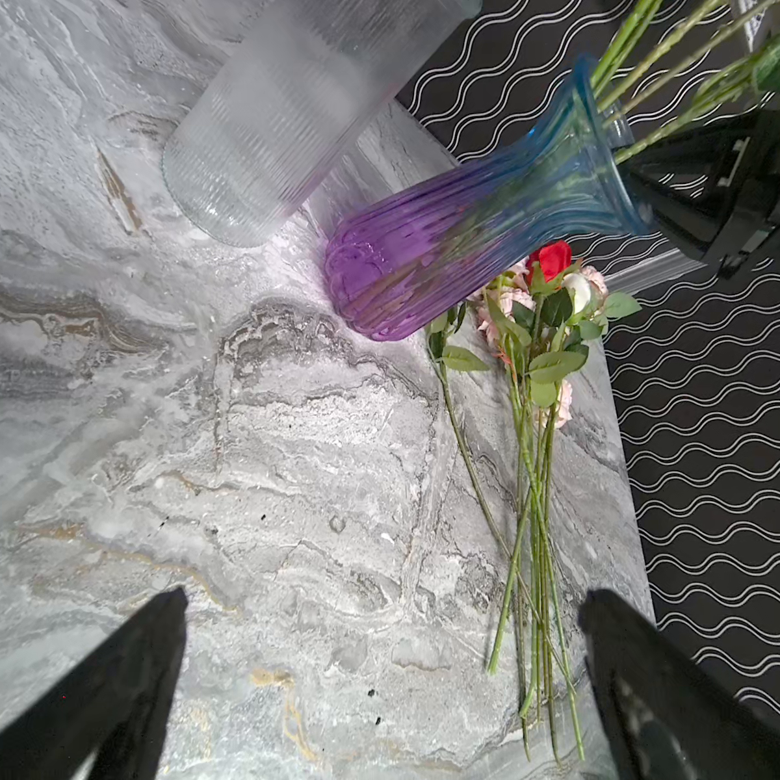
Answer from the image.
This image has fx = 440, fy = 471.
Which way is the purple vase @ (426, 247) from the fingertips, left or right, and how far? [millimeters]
Just about 31 mm to the right.
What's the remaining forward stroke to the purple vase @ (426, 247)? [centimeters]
It's 25.0 cm.
